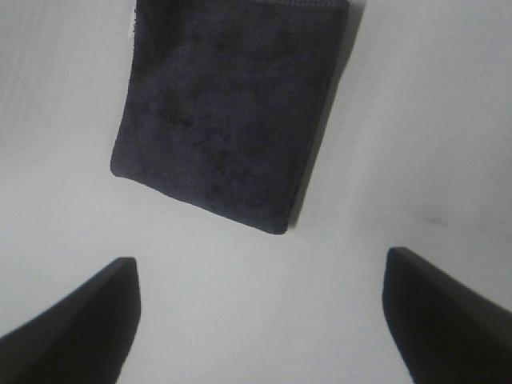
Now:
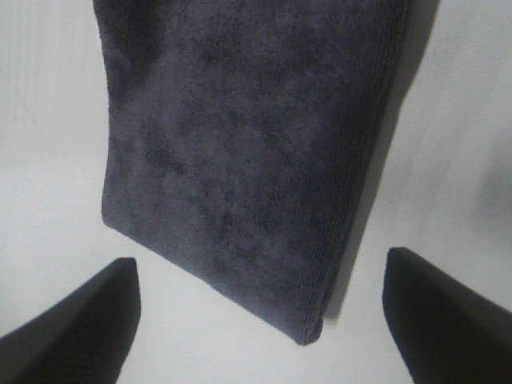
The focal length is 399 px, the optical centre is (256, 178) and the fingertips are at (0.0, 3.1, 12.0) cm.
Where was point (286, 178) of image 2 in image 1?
[270, 122]
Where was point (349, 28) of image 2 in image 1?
[313, 32]
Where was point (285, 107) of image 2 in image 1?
[271, 78]
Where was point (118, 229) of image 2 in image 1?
[125, 172]
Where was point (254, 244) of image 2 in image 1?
[245, 168]
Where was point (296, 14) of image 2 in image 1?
[281, 23]
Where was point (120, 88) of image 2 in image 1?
[143, 65]
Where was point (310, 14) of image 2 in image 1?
[290, 24]
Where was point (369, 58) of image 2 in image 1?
[324, 49]
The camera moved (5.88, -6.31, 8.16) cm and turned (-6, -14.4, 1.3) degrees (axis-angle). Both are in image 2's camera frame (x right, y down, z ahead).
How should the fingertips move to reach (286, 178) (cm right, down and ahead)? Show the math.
Match in image 1: (270, 122)
Lens distortion: small
Corrected for the turn = (270, 122) rotated by (6, 14.4, -1.3) degrees = (373, 74)
Disparity in y = 74 - 178 = -104 px
Pixels from centre = 74 - 178 = -104 px
Depth = (focal length * move down - pixels from centre * move ahead) / disparity = (399 * (-6.31) - (-104) * 8.16) / (-104) = (-2517.69 - (-848.64)) / (-104) = -1669.05 / (-104) = 16.0 cm
Right of the camera = (x - centre x) * depth / focal length = (286 - 256) * 16.0 / 399 = 1.2 cm
Down from the camera = (y - centre y) * depth / focal length = (178 - 178) * 16.0 / 399 = 0.0 cm
From the fingertips = (right, down, depth) - fingertips = (1.2, 0.0, 16.0) - (0.0, 3.1, 12.0) = (1.2, -3.1, 4.0) cm
Between the fingers? no
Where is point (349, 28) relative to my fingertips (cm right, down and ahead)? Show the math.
Match in image 1: (313, 32)
Lens distortion: small
Corrected for the turn = (313, 32) rotated by (6, 14.4, -1.3) degrees = (423, -33)
Disparity in x = 423 - 349 = 74 px
Pixels from centre = 423 - 256 = 167 px
Depth = (focal length * move right - pixels from centre * move ahead) / disparity = (399 * 5.88 - 167 * 8.16) / 74 = (2346.12 - 1362.72) / 74 = 983.4 / 74 = 13.3 cm
Right of the camera = (x - centre x) * depth / focal length = (349 - 256) * 13.3 / 399 = 3.1 cm
Down from the camera = (y - centre y) * depth / focal length = (28 - 178) * 13.3 / 399 = -5.0 cm
From the fingertips = (right, down, depth) - fingertips = (3.1, -5.0, 13.3) - (0.0, 3.1, 12.0) = (3.1, -8.1, 1.3) cm
Between the fingers? no
